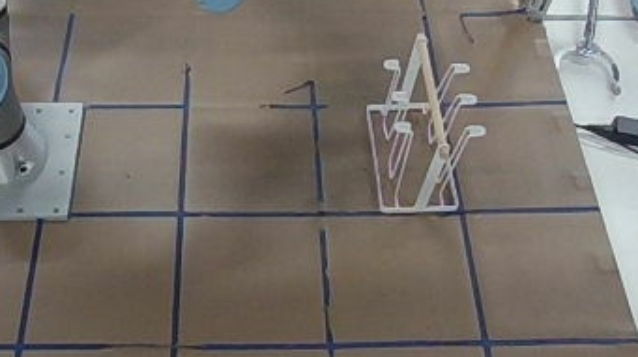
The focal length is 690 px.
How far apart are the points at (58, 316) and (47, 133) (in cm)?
34.3
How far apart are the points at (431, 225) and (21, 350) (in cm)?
69.4
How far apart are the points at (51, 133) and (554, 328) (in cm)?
90.8
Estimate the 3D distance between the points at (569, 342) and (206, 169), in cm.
65.5
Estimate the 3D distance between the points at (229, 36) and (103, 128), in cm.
32.9
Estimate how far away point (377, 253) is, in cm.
114.2
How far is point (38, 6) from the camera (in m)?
1.438
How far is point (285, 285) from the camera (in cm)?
111.4
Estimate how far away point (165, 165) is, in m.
1.231
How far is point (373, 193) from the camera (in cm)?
119.4
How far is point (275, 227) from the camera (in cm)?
116.7
